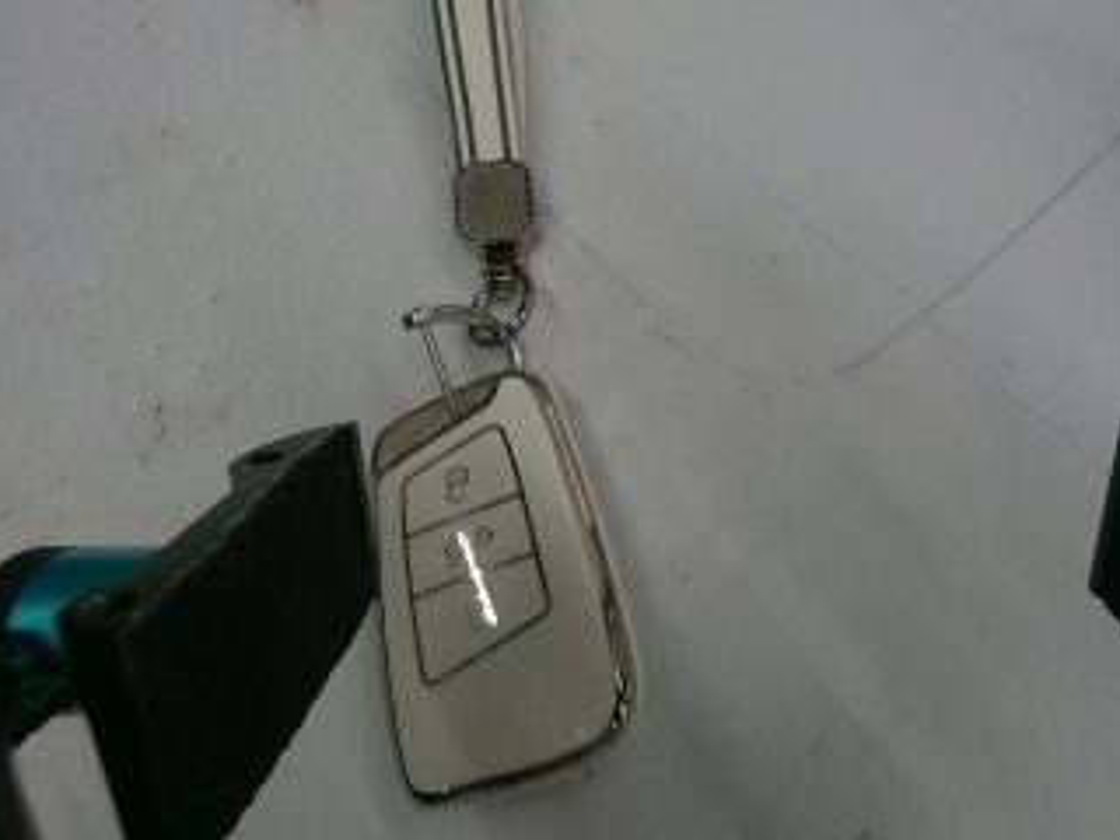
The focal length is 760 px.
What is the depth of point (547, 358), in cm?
15.2
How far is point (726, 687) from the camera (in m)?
0.128
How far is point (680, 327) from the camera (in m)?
0.152
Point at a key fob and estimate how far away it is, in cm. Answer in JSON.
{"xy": [509, 649], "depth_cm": 11.6}
